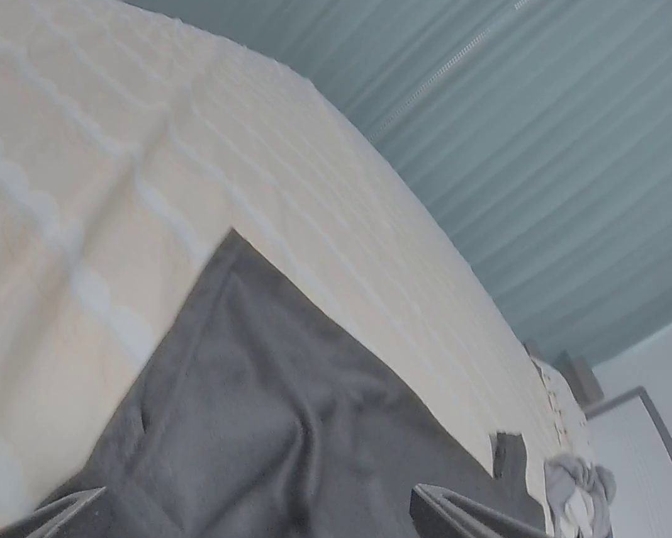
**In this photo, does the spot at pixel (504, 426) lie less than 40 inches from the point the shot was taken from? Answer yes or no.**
yes

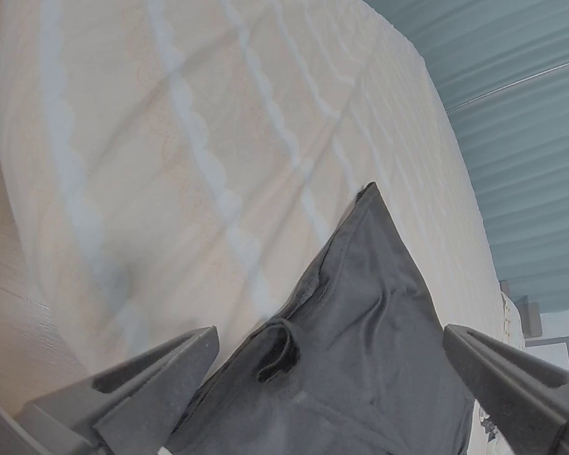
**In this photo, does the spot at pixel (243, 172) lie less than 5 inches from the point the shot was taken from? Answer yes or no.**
no

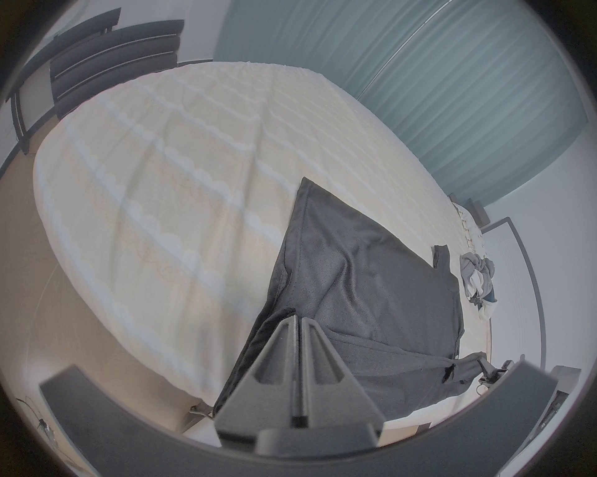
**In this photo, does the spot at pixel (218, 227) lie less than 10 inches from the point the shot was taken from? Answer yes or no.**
yes

